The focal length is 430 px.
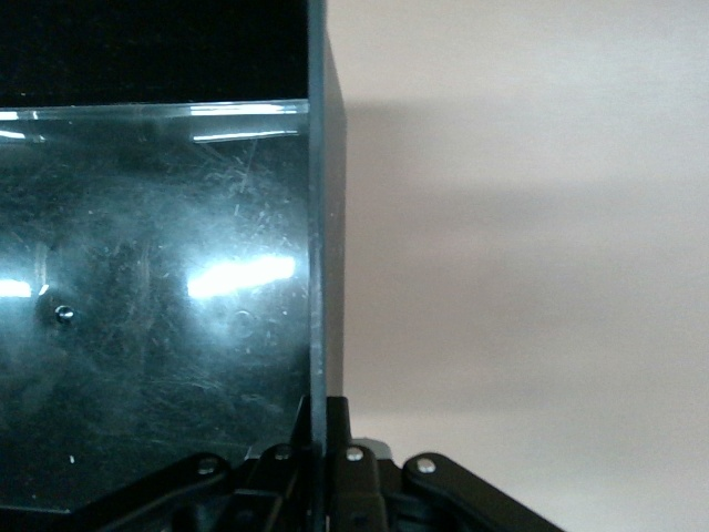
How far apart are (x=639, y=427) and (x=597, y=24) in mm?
337

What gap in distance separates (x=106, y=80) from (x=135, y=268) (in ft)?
0.32

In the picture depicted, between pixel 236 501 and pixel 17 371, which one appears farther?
pixel 17 371

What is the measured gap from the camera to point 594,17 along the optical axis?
30.1 cm

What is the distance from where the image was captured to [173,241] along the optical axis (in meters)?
0.24

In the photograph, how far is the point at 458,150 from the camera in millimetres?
319

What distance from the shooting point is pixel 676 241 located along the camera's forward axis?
346 millimetres

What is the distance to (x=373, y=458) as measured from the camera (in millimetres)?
119

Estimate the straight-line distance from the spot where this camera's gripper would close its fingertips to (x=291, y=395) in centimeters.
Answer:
8.4

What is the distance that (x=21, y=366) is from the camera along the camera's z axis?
0.823ft

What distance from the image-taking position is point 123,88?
0.688 ft

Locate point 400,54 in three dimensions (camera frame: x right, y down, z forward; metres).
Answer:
(0.030, -0.150, 0.300)

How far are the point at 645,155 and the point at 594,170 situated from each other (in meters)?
0.04

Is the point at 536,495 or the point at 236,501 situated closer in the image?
the point at 236,501

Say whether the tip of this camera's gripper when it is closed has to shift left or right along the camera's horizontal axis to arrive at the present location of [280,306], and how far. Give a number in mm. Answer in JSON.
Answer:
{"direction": "left", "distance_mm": 32}

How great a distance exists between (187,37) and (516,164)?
246 mm

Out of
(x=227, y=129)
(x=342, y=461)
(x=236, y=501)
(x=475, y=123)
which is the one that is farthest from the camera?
(x=475, y=123)

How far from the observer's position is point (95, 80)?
201 mm

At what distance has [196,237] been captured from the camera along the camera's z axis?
0.775 feet

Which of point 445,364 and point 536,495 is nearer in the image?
point 445,364

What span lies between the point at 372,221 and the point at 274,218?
11.2 cm

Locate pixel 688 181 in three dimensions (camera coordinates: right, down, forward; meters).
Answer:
(0.261, -0.068, 0.334)

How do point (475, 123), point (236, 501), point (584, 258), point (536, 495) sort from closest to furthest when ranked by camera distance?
point (236, 501) → point (475, 123) → point (584, 258) → point (536, 495)

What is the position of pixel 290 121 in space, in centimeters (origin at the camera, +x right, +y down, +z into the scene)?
(-3.5, -7.7, 22.4)

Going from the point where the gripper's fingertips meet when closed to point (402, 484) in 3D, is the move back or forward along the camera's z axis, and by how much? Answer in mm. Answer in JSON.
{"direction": "back", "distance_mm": 55}

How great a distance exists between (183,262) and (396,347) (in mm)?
185

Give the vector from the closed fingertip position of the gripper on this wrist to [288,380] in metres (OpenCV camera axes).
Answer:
(-0.028, 0.004, 0.078)
